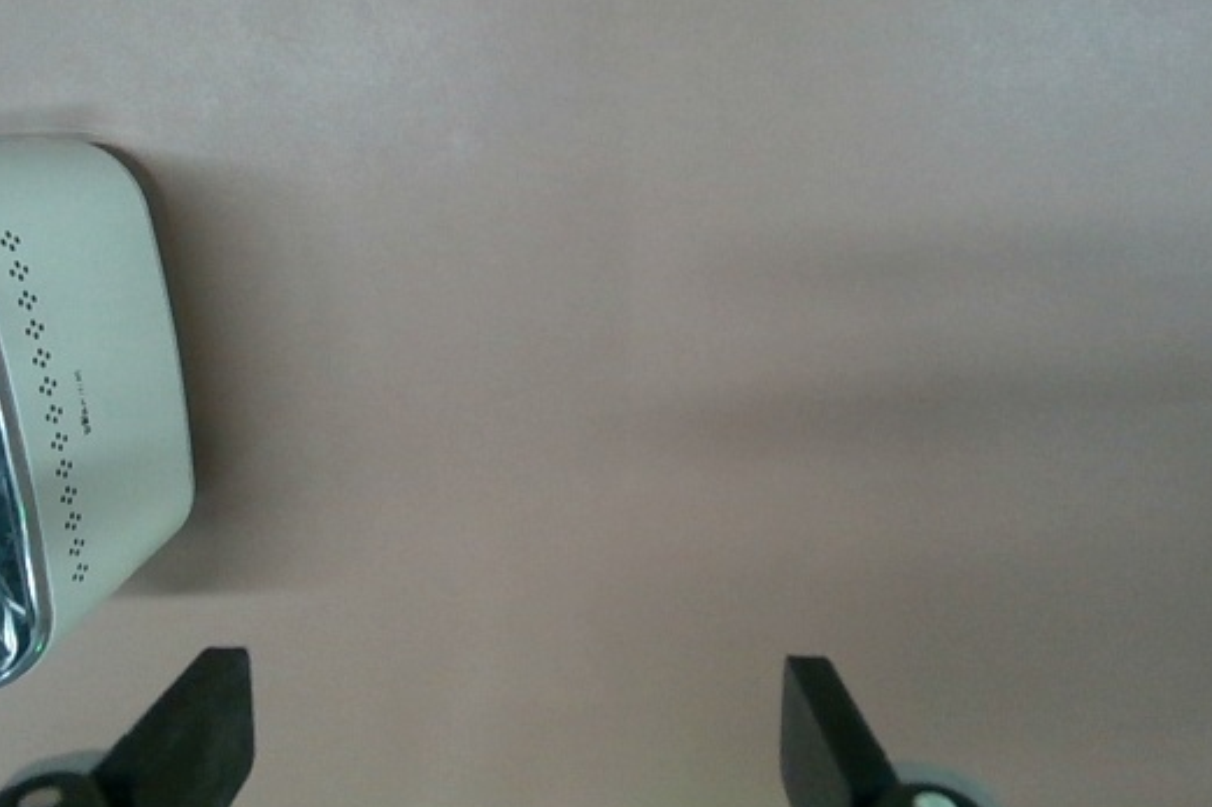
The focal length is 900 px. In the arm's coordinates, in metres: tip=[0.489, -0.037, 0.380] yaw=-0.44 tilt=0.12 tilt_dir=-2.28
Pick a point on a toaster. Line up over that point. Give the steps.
Toaster: pixel (5, 433)
Spot straight below the gripper: (577, 338)
Error right in the picture ≈ -0.239 m
Error up in the picture ≈ -0.007 m
Picture right, in the arm's axes = (cos(yaw), sin(yaw)) = (cos(-0.44), sin(-0.44)) = (0.905, -0.426)
Picture up, in the arm's axes = (-sin(yaw), cos(yaw)) = (0.426, 0.905)
Move = error right × picture right + error up × picture up = -0.239 × (0.905, -0.426) + (-0.007) × (0.426, 0.905) = (-0.219, 0.095) m
Target = tip + move = (0.489, -0.037) + (-0.219, 0.095) = (0.270, 0.058) m
Length of the move = √((-0.219)² + 0.095²) = 0.239 m
Already lined up (within 0.02 m)? 0.239 ≥ 0.02, so no
